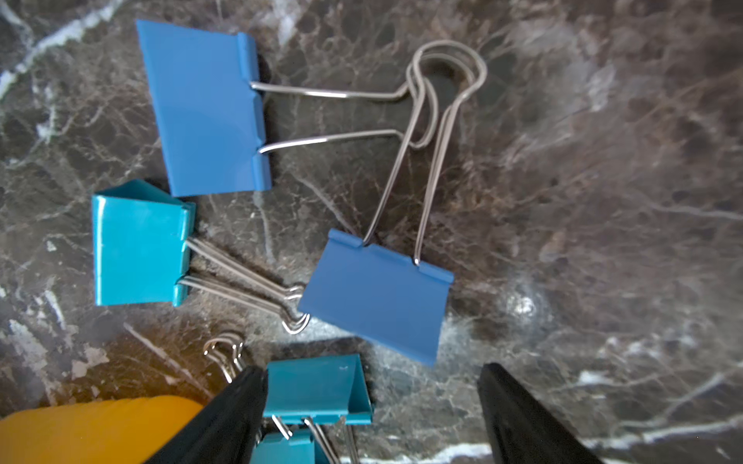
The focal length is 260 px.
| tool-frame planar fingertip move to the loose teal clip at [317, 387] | 24 mm left, 23 mm down |
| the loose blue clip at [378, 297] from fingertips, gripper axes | 3 mm right, 26 mm up, 12 mm forward |
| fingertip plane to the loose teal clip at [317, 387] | 13 mm |
